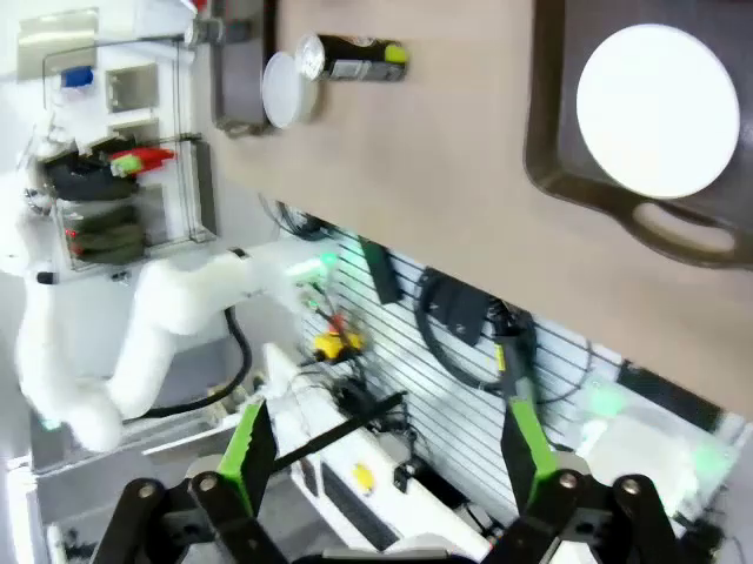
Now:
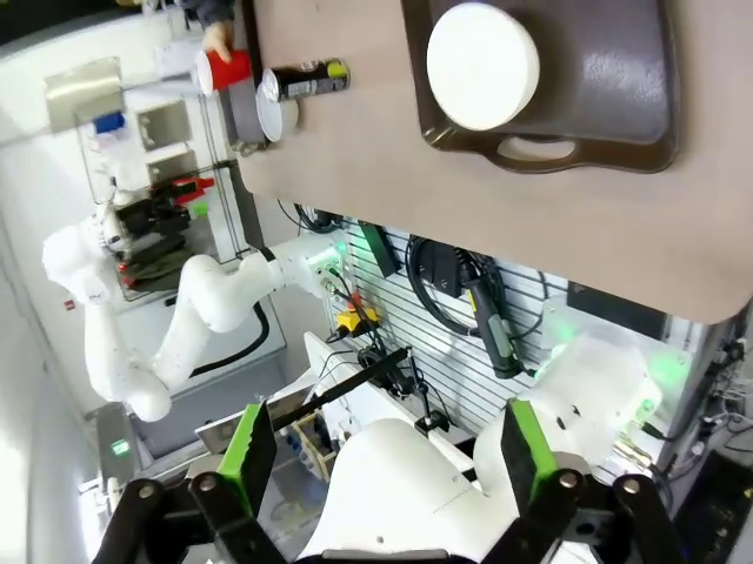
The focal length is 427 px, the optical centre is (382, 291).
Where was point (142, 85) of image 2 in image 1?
[118, 42]
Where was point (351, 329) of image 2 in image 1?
[331, 356]
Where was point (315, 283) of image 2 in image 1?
[292, 297]
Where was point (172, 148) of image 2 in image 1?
[137, 113]
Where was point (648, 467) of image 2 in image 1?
hidden
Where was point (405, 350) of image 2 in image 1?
[400, 395]
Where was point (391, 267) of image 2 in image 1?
[391, 295]
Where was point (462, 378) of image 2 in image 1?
[458, 430]
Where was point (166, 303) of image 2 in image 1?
[113, 278]
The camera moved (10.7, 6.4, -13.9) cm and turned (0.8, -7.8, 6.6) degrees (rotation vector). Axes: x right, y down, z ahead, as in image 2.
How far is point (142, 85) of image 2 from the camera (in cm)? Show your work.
Match in image 1: (118, 42)
Lens distortion: too large to triangulate
Estimated depth ≈ 292.1 cm
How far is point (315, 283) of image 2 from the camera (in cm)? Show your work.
Match in image 1: (292, 297)
Lens distortion: small
Corrected for the turn = (292, 297) rotated by (-0.8, 7.8, -6.6) degrees = (353, 310)
Parallax in x = 353 − 315 = 38 px
Pixels from centre = 353 − 382 = -29 px
Depth = (focal length × move right − pixels from centre × move ahead) / parallax = (427 × 10.7 − (-29) × (-13.9)) / 38 = (4568.9 − 403.1) / 38 = 4165.8 / 38 = 109.6 cm
